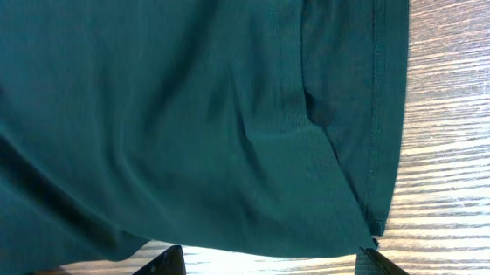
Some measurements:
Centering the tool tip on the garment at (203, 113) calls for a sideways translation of fifty-three millimetres left.
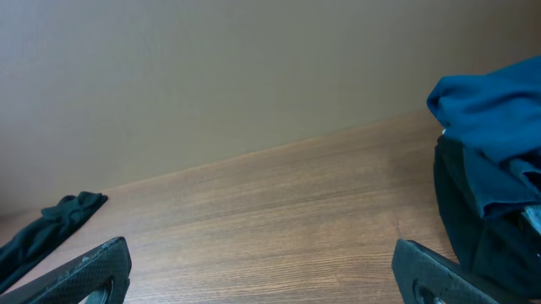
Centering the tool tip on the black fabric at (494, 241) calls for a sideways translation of two hundred four millimetres right.
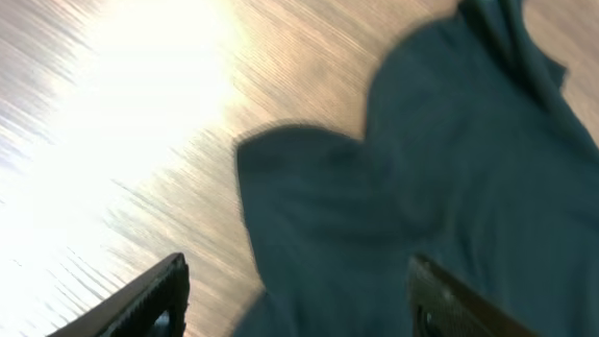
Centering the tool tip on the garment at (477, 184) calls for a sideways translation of one hundred fifty-five millimetres right.
